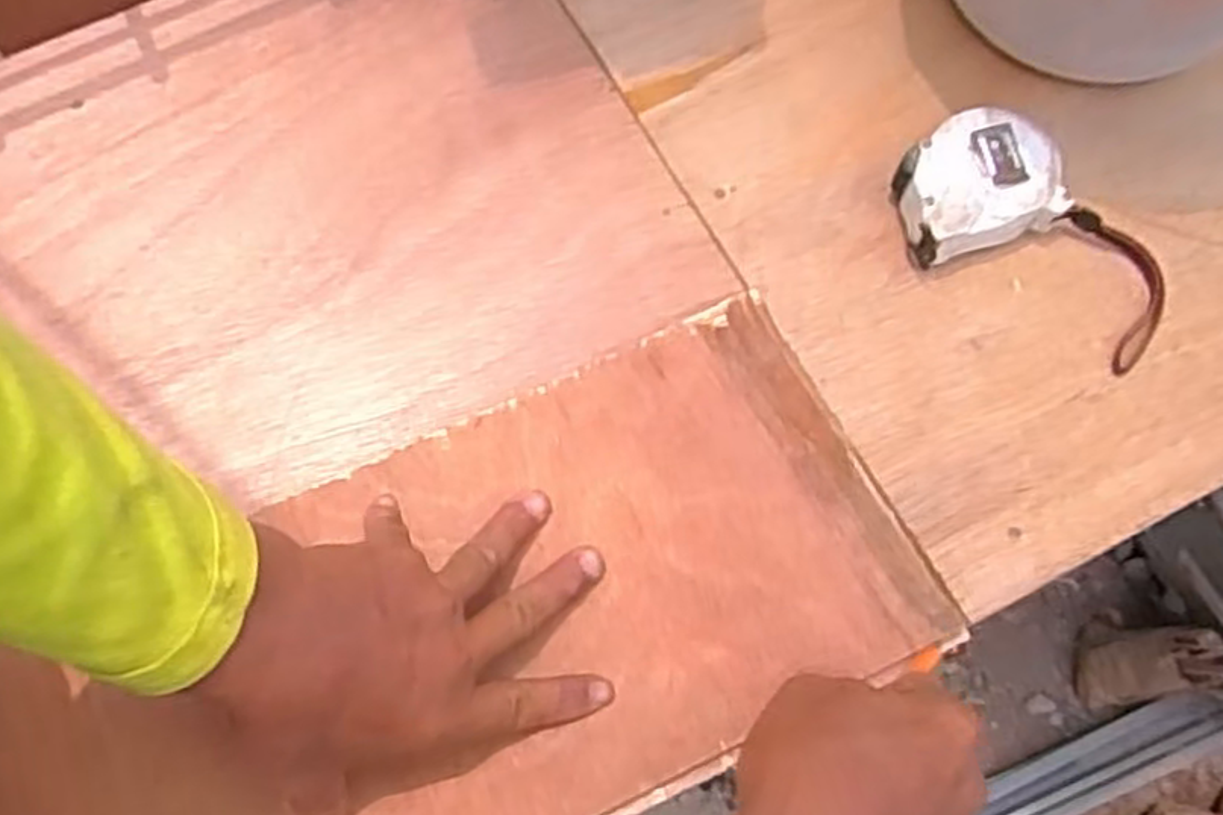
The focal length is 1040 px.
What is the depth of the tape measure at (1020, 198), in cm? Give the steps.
Opposite edges: (900, 159), (1166, 301)
Physical size ~ 14.7 cm
Size in pixels = sqrt((1166 - 900)**2 + (301 - 159)**2) = 302 px
Depth = focal length * physical size / size in pixels = 1040 * 14.7 / 302 = 50.6 cm
